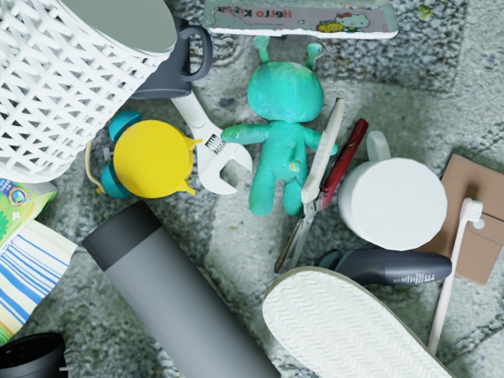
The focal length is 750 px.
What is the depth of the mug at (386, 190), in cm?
77.9
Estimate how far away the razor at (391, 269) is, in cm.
79.5
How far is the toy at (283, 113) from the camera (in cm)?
80.0
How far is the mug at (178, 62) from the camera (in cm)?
79.3
